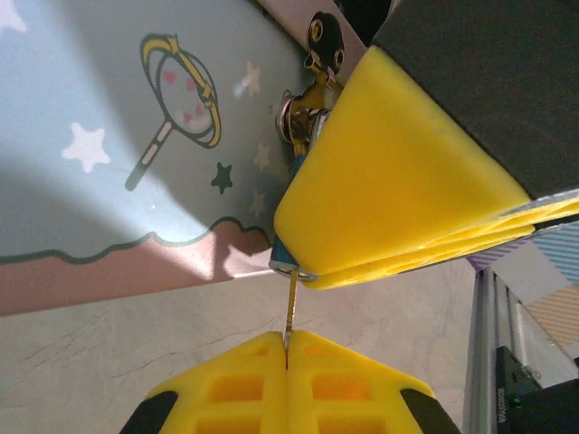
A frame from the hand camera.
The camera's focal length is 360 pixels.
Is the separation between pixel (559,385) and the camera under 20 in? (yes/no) Yes
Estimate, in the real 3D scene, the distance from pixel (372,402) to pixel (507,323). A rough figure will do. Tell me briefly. The actual distance between pixel (372,402) and pixel (507,323) is close to 21 in.
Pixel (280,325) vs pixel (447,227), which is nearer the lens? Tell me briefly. Between pixel (280,325) and pixel (447,227), the one that comes first in depth is pixel (447,227).
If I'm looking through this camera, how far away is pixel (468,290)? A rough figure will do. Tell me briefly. The range from the camera to pixel (468,290) is 18 in.
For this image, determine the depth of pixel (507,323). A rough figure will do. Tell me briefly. Along the camera's viewing axis, pixel (507,323) is 19 in out.
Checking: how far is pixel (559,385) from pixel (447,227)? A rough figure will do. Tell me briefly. A straight line from pixel (559,385) to pixel (447,227) would be 14 in long.
